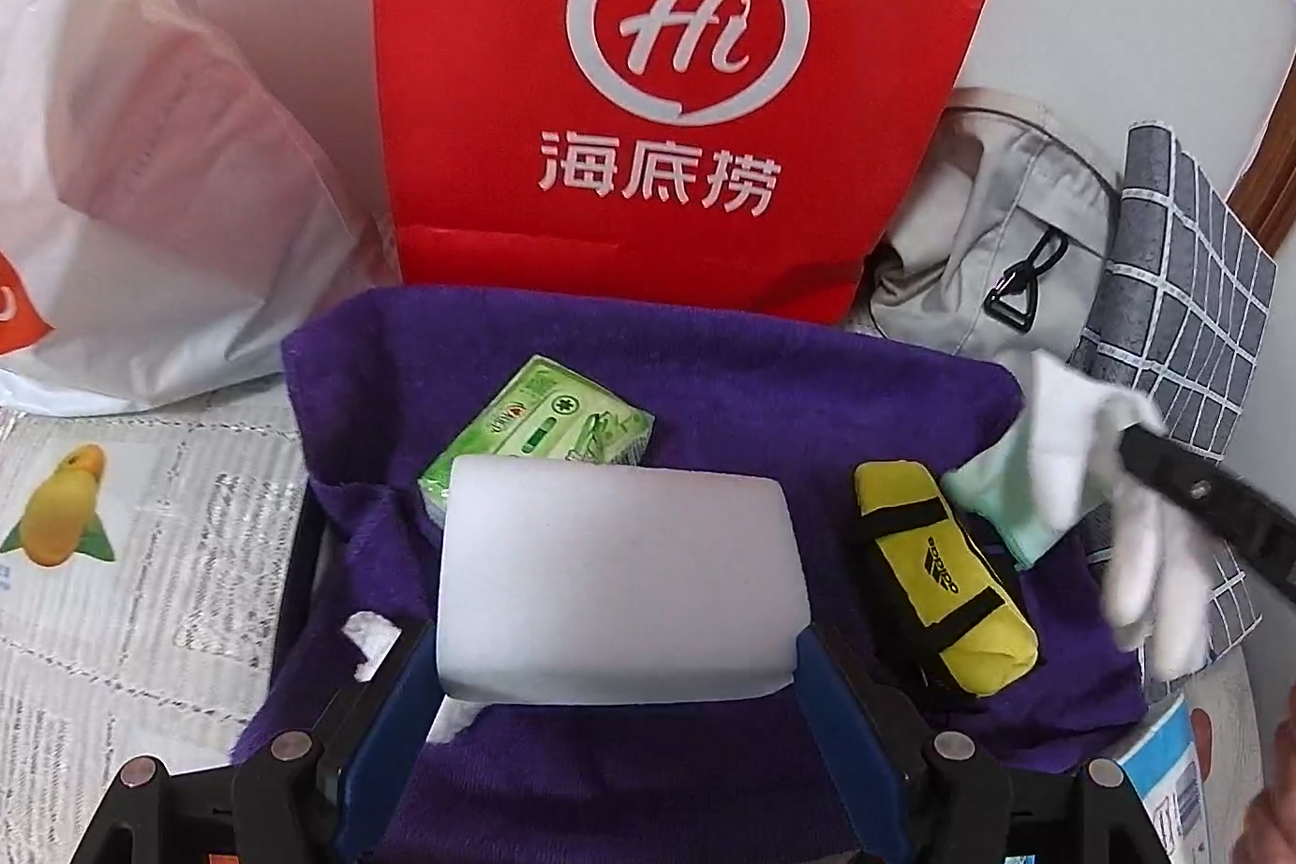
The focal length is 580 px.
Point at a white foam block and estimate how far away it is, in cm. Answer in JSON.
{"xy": [589, 583], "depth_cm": 11.3}
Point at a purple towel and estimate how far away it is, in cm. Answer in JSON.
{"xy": [683, 790], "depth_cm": 16.5}
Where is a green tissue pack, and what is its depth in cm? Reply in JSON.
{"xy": [547, 409], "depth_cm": 20.1}
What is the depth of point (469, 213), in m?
0.220
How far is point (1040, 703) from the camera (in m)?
0.193
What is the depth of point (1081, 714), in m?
0.170
